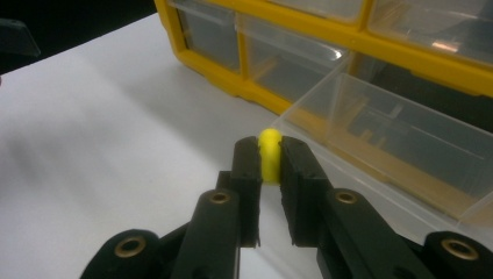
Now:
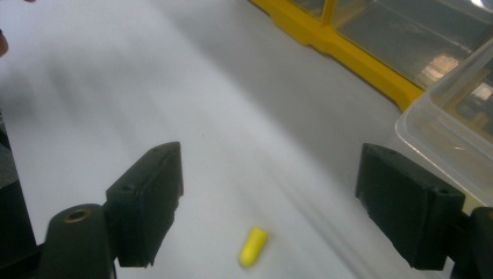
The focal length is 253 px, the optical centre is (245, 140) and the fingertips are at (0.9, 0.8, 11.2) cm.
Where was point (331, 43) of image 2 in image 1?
[253, 93]
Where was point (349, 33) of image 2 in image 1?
[265, 83]
